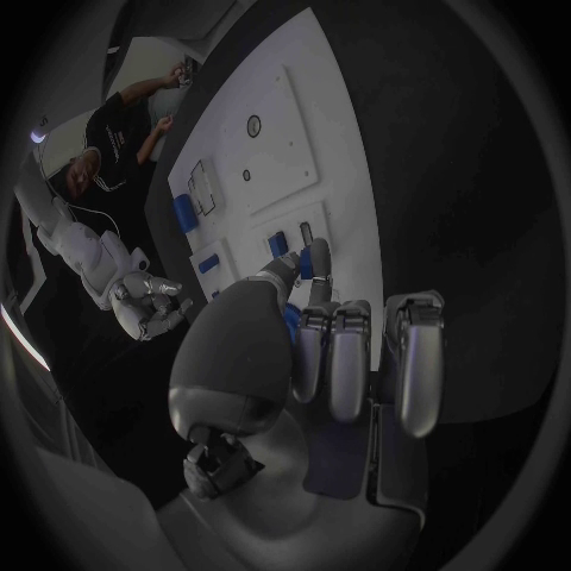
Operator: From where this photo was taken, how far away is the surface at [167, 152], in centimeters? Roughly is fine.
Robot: The surface at [167, 152] sits about 27 cm away.
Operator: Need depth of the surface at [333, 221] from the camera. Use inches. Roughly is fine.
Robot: 6 in.
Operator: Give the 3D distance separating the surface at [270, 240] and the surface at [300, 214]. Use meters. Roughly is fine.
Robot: About 0.04 m.
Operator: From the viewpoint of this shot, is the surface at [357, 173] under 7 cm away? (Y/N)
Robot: N
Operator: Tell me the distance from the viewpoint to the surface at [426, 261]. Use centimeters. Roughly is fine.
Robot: Depth: 13 cm.
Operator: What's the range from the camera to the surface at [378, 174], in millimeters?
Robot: About 126 mm.
